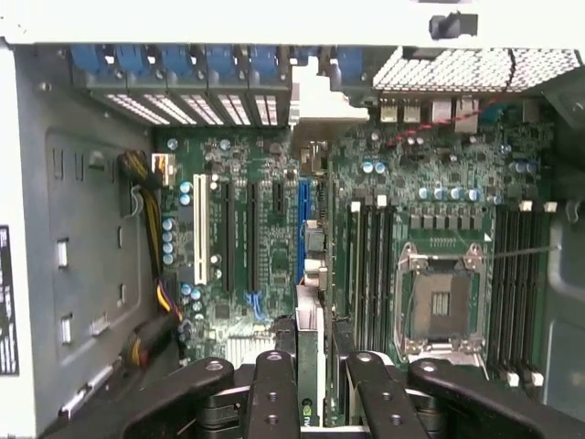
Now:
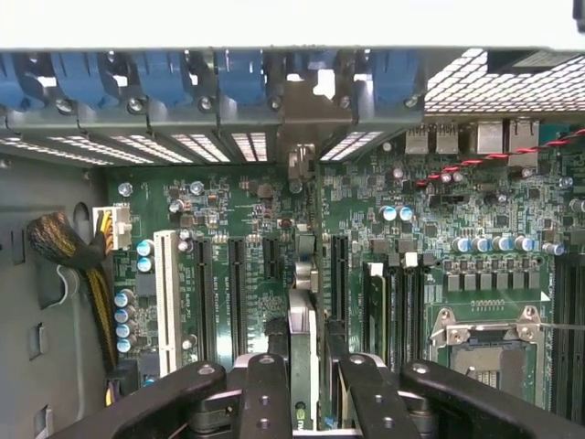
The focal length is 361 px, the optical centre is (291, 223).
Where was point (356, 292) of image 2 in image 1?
[341, 227]
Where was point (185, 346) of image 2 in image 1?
[213, 260]
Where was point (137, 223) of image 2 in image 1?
[180, 169]
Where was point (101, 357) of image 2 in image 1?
[151, 265]
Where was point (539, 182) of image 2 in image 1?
[485, 148]
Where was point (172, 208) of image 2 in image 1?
[206, 159]
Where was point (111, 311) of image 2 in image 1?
[159, 233]
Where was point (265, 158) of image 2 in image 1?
[276, 122]
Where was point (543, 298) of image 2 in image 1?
[486, 239]
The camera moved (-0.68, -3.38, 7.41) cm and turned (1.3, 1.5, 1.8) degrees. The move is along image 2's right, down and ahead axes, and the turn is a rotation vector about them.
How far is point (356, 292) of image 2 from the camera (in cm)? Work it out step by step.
Same point in image 1: (341, 227)
Lens distortion: small
Corrected for the turn = (341, 227) rotated by (-1.3, -1.5, -1.8) degrees = (332, 234)
Disparity in y = 234 - 292 = -58 px
Pixels from centre = 234 - 223 = 11 px
Depth = (focal length * move down - pixels from centre * move ahead) / disparity = (361 * (-3.38) - 11 * 7.41) / (-58) = (-1220.18 - 81.51) / (-58) = -1301.69 / (-58) = 22.4 cm
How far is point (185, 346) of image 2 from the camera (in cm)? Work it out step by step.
Same point in image 1: (213, 260)
Lens distortion: small
Corrected for the turn = (213, 260) rotated by (-1.3, -1.5, -1.8) degrees = (204, 271)
Disparity in y = 271 - 346 = -75 px
Pixels from centre = 271 - 223 = 48 px
Depth = (focal length * move down - pixels from centre * move ahead) / disparity = (361 * (-3.38) - 48 * 7.41) / (-75) = (-1220.18 - 355.68) / (-75) = -1575.86 / (-75) = 21.0 cm
